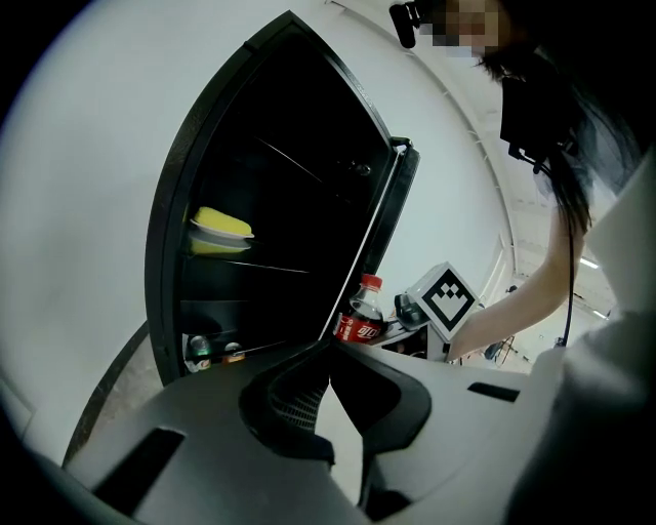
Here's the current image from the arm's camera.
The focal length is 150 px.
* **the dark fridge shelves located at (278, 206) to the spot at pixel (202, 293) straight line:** 369 mm.
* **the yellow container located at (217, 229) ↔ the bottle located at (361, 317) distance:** 359 mm.
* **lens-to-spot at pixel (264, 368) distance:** 64 mm.
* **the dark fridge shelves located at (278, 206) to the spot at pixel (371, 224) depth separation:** 127 mm.
